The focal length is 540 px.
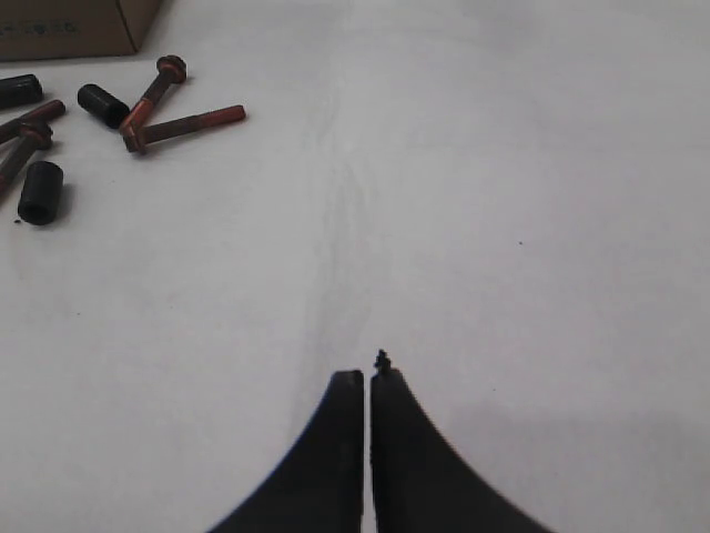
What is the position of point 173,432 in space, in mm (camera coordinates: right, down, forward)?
(-75, 76, 221)

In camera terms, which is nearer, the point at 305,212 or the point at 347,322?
the point at 347,322

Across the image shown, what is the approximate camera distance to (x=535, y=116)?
354 mm

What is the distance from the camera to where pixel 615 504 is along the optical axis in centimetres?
19.7

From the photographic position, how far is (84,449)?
0.218m

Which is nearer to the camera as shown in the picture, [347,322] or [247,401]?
[247,401]

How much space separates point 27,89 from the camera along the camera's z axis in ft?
1.233

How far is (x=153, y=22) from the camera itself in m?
0.460

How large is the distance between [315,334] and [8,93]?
0.288 metres

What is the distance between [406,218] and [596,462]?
14.6cm

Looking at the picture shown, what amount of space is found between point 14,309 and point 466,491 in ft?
0.865

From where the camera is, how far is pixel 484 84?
1.248 feet

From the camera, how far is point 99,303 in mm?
266

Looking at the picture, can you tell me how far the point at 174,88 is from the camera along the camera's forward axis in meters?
0.395

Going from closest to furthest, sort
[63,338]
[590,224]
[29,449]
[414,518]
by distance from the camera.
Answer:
[414,518]
[29,449]
[63,338]
[590,224]

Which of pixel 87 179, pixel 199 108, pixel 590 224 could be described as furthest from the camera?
pixel 199 108

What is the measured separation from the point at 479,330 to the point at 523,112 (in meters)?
0.174

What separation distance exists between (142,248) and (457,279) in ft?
0.540

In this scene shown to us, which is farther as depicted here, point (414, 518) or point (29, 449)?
point (29, 449)

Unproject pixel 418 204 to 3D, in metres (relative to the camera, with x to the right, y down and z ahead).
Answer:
(0.033, -0.021, 0.304)

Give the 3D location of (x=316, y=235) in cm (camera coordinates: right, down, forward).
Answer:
(-2.3, -0.4, 29.0)

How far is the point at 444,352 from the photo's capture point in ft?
0.788

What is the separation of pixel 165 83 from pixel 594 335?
0.315 metres
